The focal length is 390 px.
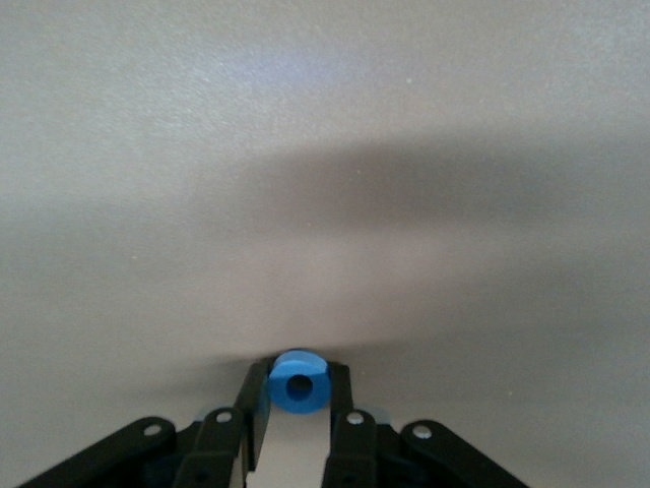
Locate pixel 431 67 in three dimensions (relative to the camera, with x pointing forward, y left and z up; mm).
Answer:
(131, -35, 60)

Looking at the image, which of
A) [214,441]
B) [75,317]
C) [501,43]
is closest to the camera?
[214,441]

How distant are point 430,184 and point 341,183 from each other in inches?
1.25

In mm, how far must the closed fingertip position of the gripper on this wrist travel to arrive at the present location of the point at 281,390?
18

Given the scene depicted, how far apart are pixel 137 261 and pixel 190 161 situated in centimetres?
4.6

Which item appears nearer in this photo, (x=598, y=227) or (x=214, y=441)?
(x=214, y=441)

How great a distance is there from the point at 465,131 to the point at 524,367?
9.7 cm

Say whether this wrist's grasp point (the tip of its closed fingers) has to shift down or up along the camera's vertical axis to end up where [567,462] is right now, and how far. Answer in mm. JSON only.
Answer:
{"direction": "down", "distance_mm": 34}

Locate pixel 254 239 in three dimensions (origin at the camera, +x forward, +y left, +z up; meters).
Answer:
(0.149, 0.028, 0.002)

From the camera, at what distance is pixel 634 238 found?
14.2cm

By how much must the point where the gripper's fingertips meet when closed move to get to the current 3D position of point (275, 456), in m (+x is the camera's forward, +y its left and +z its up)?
(0.010, 0.012, -0.035)

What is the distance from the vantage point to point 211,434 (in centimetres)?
10.9

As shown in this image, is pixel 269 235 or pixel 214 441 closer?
pixel 214 441

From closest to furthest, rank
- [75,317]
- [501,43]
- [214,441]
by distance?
[214,441], [501,43], [75,317]

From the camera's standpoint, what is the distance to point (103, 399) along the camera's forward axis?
0.171 meters

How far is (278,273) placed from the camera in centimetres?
15.2

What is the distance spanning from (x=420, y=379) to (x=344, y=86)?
11.7 centimetres

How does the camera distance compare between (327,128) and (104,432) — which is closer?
(327,128)

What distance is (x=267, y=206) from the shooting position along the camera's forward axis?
146 millimetres

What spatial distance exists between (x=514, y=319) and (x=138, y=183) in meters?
0.153

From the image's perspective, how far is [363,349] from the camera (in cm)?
15.9

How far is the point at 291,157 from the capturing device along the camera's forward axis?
0.462ft

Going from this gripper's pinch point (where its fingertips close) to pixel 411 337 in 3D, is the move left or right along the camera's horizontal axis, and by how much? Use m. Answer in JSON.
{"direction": "right", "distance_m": 0.044}

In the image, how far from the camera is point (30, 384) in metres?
0.170

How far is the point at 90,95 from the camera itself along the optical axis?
5.45 inches

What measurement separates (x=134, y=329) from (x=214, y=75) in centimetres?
10.5

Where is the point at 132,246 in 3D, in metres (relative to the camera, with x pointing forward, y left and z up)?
(0.152, 0.076, 0.000)
